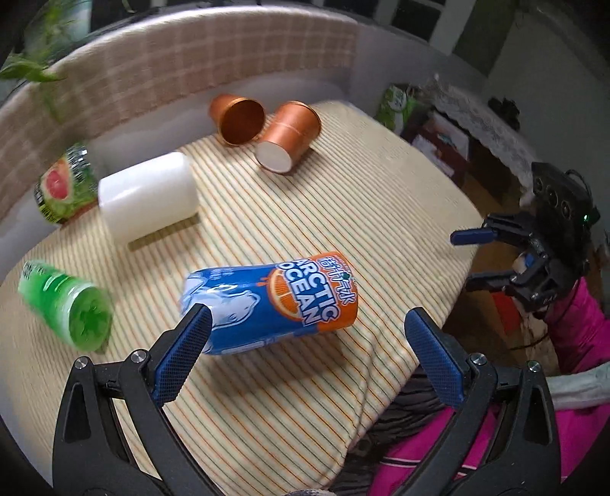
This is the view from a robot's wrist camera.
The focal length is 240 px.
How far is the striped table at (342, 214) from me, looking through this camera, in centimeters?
It's 28.2 cm away.
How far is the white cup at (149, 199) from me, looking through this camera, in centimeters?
It's 17.4 cm away.
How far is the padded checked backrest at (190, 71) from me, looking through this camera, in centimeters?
It's 23.7 cm away.
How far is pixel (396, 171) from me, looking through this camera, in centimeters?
It's 35.2 cm away.
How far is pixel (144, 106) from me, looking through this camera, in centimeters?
It's 22.6 cm away.
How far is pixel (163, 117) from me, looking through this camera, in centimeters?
It's 26.5 cm away.
